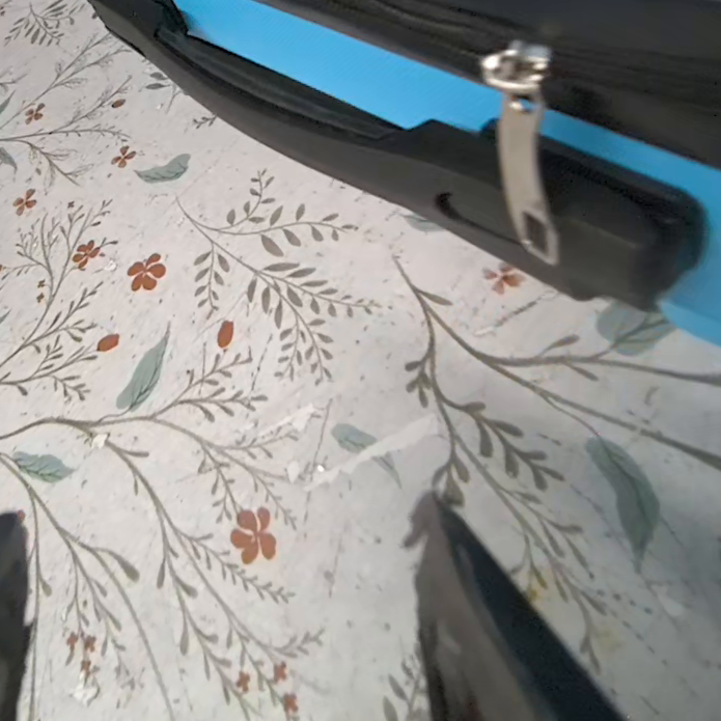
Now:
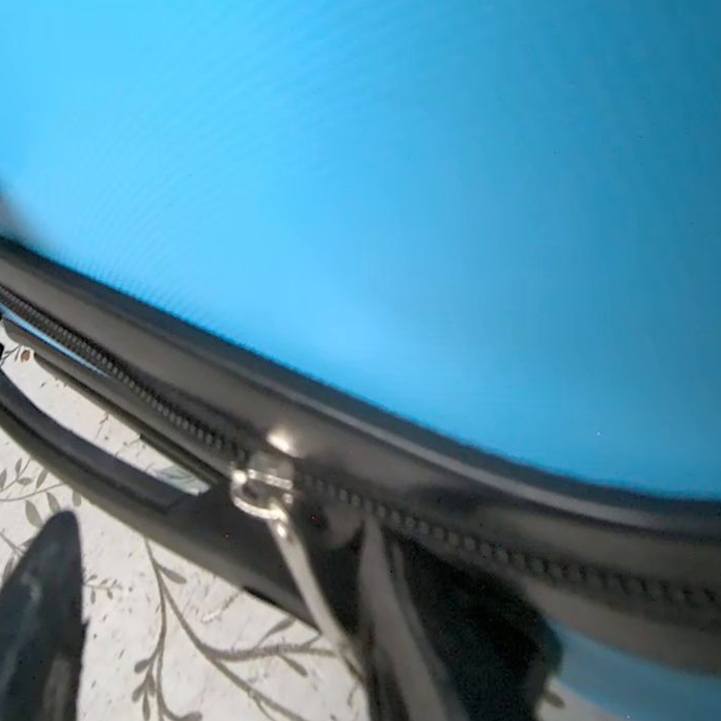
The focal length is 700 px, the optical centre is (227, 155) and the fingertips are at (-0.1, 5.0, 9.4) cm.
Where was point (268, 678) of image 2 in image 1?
[553, 380]
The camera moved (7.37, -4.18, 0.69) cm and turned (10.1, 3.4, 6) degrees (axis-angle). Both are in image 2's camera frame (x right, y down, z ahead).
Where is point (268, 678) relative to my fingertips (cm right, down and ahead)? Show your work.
Same point in image 1: (553, 380)
Lens distortion: small
Without the rotation = (553, 380) rotated by (-10.1, -3.4, -6) degrees = (554, 481)
Shift in x = 554 - 268 = 286 px
Pixels from centre = 554 - 227 = 327 px
Depth = (focal length * move right - pixels from centre * move ahead) / shift = (700 * 7.37 - 327 * 0.69) / 286 = (5159 - 225.63) / 286 = 4933.37 / 286 = 17.2 cm
Right of the camera ~ 1.0 cm
Down from the camera ~ 12.1 cm
From the fingertips = (right, down, depth) - fingertips = (1.0, 12.1, 17.2) - (-0.1, 5.0, 9.4) = (1.1, 7.1, 7.8) cm
Would closing now pinch that exact spot? no
